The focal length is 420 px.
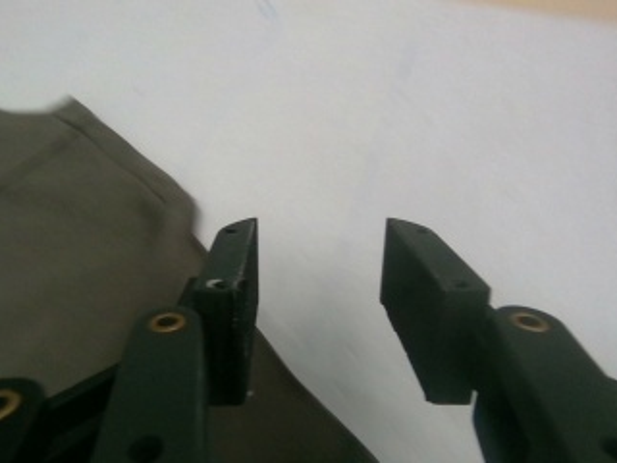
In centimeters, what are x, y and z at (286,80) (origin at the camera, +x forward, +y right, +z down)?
(19.6, -1.1, -7.1)

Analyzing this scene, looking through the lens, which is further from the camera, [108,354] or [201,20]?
[201,20]

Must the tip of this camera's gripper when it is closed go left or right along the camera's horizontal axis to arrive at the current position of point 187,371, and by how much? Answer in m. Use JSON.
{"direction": "left", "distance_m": 0.019}

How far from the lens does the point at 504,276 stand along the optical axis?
140 millimetres

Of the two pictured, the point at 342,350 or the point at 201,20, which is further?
the point at 201,20

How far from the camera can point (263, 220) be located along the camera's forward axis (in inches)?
6.03

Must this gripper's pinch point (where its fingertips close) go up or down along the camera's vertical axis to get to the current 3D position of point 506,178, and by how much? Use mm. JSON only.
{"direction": "up", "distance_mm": 26}

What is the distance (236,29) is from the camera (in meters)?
0.219

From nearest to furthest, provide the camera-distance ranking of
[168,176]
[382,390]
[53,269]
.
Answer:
[382,390], [53,269], [168,176]

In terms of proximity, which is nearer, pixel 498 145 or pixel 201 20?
pixel 498 145

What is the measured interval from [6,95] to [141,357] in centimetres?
20.2

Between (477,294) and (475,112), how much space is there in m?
0.131

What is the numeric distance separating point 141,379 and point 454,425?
9.3 centimetres

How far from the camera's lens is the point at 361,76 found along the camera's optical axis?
0.196 meters

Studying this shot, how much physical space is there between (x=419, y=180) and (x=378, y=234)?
3.0 cm

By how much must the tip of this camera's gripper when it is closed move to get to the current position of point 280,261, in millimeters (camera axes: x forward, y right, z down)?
(31, -12, 4)

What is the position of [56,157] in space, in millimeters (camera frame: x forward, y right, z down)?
(170, -106, -31)

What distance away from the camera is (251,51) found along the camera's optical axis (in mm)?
208

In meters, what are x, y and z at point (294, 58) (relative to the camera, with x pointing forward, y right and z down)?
(0.204, -0.007, -0.084)

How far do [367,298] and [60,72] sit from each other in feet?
0.620

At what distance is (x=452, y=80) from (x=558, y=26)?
0.070m

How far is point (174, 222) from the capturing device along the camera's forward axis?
0.152 metres

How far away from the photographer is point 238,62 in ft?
0.668

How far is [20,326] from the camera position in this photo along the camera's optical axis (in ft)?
0.430

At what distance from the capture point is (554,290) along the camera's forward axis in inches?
5.42

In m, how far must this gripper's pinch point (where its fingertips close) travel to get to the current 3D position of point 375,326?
0.035

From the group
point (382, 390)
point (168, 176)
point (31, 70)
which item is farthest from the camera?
point (31, 70)
